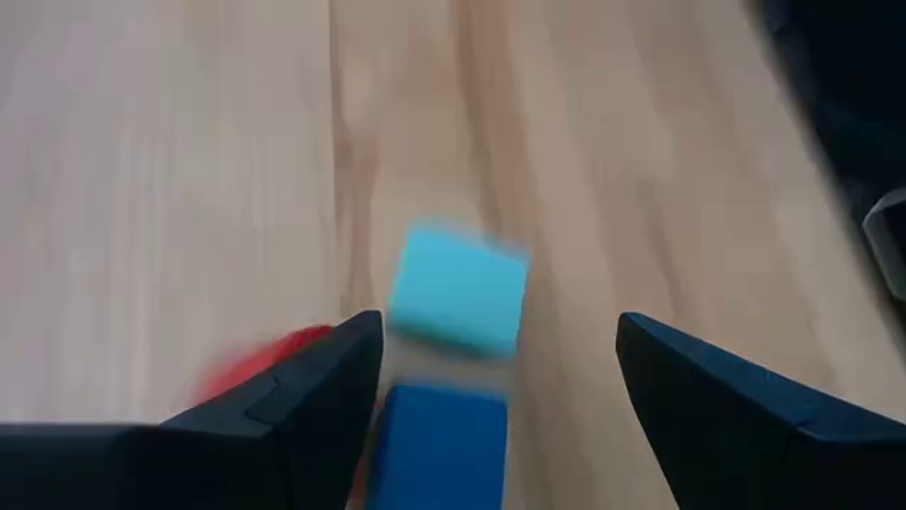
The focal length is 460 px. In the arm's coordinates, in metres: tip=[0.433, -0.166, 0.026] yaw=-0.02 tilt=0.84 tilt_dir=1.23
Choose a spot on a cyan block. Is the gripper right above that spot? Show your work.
Cyan block: pixel (456, 289)
Where the gripper would land: (487, 347)
Gap right in the image: about -0.009 m
Gap up in the image: about 0.015 m
Image right, in the arm's axes = (cos(yaw), sin(yaw)) = (cos(-0.02), sin(-0.02)) = (1.000, -0.020)
Image up, in the arm's axes = (-sin(yaw), cos(yaw)) = (0.020, 1.000)
Move = gap right * image right + gap up * image up = -0.009 * (1.000, -0.020) + 0.015 * (0.020, 1.000) = (-0.009, 0.015) m
Goal = tip + move = (0.433, -0.166) + (-0.009, 0.015) = (0.424, -0.151) m
Length of the move = sqrt((-0.009)^2 + 0.015^2) = 0.017 m
Lined up (within 0.02 m)? 0.017 < 0.02, so yes
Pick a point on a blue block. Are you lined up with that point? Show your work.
Blue block: pixel (431, 439)
Where the gripper would land: (487, 347)
Gap right in the image: about -0.016 m
Gap up in the image: about -0.022 m
Image right, in the arm's axes = (cos(yaw), sin(yaw)) = (cos(-0.02), sin(-0.02)) = (1.000, -0.020)
Image up, in the arm's axes = (-sin(yaw), cos(yaw)) = (0.020, 1.000)
Move = gap right * image right + gap up * image up = -0.016 * (1.000, -0.020) + (-0.022) * (0.020, 1.000) = (-0.016, -0.022) m
Goal = tip + move = (0.433, -0.166) + (-0.016, -0.022) = (0.417, -0.188) m
Length of the move = sqrt((-0.016)^2 + (-0.022)^2) = 0.027 m
Lined up (within 0.02 m)? 0.027 >= 0.02, so no
